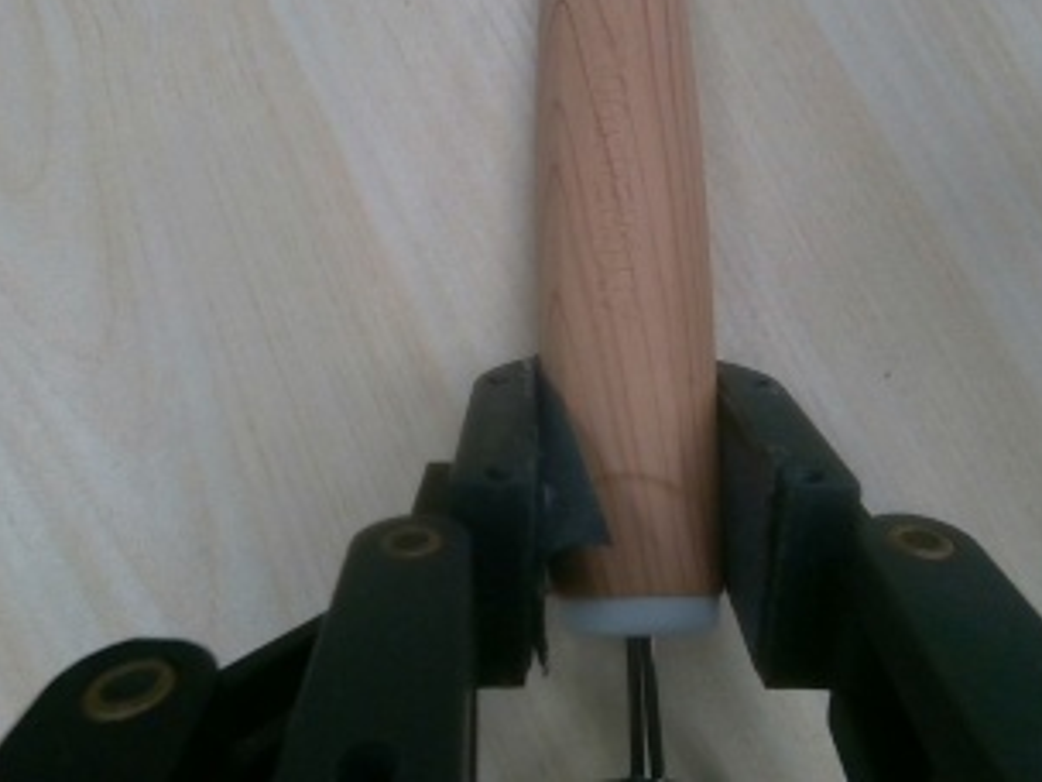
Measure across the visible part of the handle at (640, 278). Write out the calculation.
Actual size ≈ 2.0 cm
Edges: (540, 283), (711, 276)
Size in the image = sqrt((711 - 540)^2 + (283 - 276)^2) = 171 px
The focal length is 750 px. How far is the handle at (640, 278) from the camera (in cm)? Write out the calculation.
Depth = focal length * actual size / size in the image = 750 * 2.0 / 171 = 8.8 cm
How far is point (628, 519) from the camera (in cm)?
7.7
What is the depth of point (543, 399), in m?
0.09
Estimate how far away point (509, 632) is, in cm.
7.1
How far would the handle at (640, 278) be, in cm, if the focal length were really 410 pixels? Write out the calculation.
Depth = focal length * actual size / size in the image = 410 * 2.0 / 171 = 4.8 cm
